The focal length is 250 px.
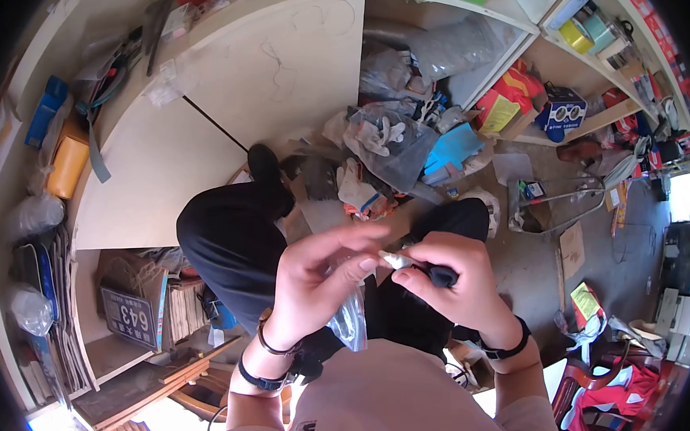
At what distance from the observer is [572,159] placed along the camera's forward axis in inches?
43.78

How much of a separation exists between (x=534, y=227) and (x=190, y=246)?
57.07 inches

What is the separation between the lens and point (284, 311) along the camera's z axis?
0.203 meters

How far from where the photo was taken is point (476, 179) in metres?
1.114

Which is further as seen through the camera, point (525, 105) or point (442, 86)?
point (442, 86)

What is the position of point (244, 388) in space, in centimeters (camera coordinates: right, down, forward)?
(-14.3, 24.2, 26.2)

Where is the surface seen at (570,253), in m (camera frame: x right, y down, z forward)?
(1.462, 0.231, 1.076)

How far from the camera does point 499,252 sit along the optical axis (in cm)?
109.4

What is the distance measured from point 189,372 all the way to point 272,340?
0.691 metres

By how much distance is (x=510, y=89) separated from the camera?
25.21 inches

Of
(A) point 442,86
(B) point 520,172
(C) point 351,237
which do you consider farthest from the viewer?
(B) point 520,172

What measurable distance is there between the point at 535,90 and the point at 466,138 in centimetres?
37.4

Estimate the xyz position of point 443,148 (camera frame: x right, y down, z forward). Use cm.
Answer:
(33.8, -23.3, 78.1)

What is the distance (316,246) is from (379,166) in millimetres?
582

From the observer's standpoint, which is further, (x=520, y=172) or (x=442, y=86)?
(x=520, y=172)

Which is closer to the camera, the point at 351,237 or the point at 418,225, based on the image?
the point at 351,237

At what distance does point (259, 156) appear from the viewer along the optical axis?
0.764m

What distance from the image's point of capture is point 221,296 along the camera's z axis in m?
0.392

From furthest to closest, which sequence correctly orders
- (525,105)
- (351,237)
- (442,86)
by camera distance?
(442,86) > (525,105) > (351,237)

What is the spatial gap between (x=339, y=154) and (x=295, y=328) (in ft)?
2.119

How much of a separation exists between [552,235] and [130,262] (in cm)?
191.3

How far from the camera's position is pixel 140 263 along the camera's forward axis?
1.874 ft

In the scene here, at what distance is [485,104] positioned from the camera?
0.830 meters
